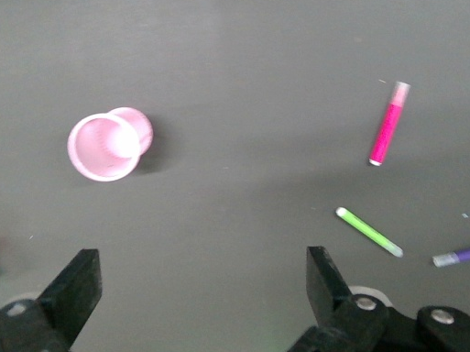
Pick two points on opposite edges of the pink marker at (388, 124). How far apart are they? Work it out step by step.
True size ≈ 13.3 cm
Edges: (375, 164), (404, 82)
Apparent size = sqrt((404 - 375)^2 + (164 - 82)^2) = 87 px
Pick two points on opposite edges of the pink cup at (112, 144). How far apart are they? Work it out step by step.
True size ≈ 12.5 cm
Edges: (70, 156), (152, 134)
Apparent size = sqrt((152 - 70)^2 + (156 - 134)^2) = 85 px
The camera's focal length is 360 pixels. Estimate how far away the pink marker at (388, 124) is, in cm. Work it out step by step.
Distance from the camera = focal length * true size / apparent size = 360 * 13.3 / 87 = 55.0 cm
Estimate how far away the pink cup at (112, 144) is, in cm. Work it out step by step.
Distance from the camera = focal length * true size / apparent size = 360 * 12.5 / 85 = 52.9 cm
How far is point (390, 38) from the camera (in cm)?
52.8
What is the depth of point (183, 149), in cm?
56.1
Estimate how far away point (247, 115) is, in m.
0.55
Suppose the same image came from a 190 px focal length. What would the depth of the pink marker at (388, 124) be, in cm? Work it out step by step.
Distance from the camera = focal length * true size / apparent size = 190 * 13.3 / 87 = 29.0 cm
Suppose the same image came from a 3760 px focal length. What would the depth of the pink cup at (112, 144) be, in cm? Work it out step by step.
Distance from the camera = focal length * true size / apparent size = 3760 * 12.5 / 85 = 552.9 cm
